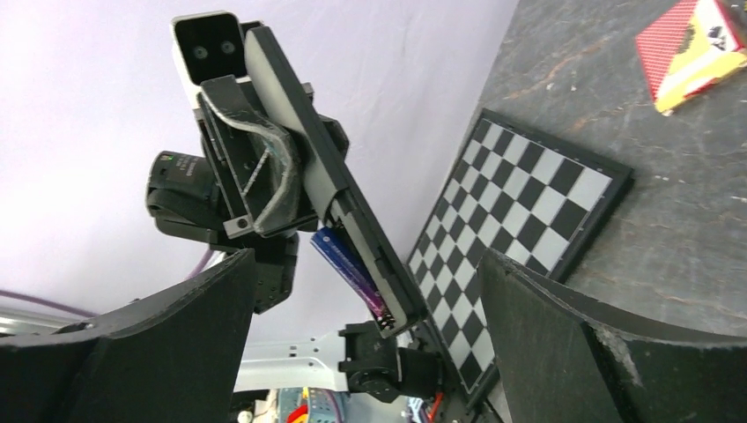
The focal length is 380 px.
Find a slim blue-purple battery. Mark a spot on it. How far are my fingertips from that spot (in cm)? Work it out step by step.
Where the fingertips would meet: pixel (367, 255), depth ≈ 15.0 cm
Slim blue-purple battery: pixel (328, 244), depth ≈ 15.2 cm
Ahead = object depth − fingertip depth = 15.2 − 15.0 = 0.2 cm
Right of the fingertips ≈ -1.6 cm
Down from the fingertips ≈ -0.4 cm
Straight-line distance = √(ahead² + right² + down²) = √(0.2² + (-1.6)² + (-0.4)²) = 1.7 cm
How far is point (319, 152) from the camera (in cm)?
14.9
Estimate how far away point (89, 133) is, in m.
0.63
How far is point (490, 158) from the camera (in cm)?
54.9
